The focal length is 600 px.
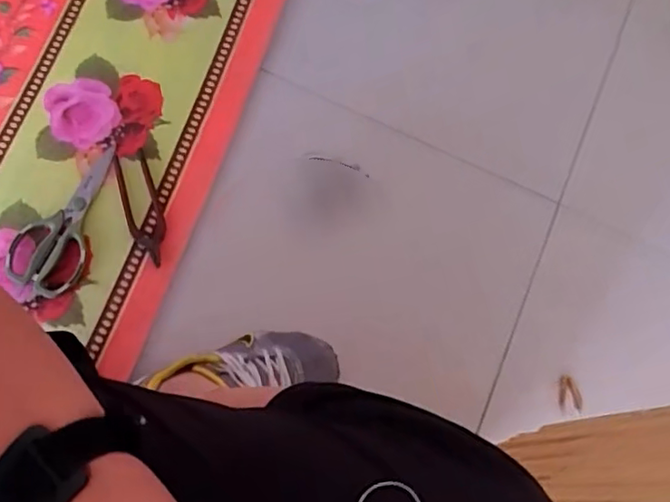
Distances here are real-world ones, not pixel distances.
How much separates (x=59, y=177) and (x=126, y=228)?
0.388ft

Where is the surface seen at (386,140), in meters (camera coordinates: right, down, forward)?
(0.065, -0.153, 0.844)

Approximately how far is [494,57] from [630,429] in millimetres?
1204

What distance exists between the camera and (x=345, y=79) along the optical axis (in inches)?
64.27

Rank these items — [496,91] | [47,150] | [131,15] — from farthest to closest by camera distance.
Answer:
[496,91], [131,15], [47,150]

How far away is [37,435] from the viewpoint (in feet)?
0.769

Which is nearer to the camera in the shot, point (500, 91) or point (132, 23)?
point (132, 23)

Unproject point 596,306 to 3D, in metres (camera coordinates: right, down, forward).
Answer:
(0.349, 0.073, 0.922)

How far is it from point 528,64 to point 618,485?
129.2 centimetres

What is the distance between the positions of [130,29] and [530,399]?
752 millimetres

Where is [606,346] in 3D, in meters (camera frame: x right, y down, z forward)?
(0.365, 0.130, 0.936)

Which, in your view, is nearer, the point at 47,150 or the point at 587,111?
the point at 47,150

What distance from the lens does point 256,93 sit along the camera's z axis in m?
0.812

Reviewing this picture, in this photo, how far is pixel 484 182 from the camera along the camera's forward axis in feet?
2.855

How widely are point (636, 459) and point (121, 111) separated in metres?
0.682

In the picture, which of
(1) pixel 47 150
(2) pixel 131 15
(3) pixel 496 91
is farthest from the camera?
(3) pixel 496 91

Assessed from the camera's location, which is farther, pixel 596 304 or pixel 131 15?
pixel 596 304

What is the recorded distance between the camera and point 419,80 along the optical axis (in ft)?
5.554

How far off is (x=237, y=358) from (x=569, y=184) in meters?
0.532

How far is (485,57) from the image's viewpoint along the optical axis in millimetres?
1660

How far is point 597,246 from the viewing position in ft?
2.982

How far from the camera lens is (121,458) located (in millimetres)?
242

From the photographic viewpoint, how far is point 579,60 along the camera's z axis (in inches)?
61.50
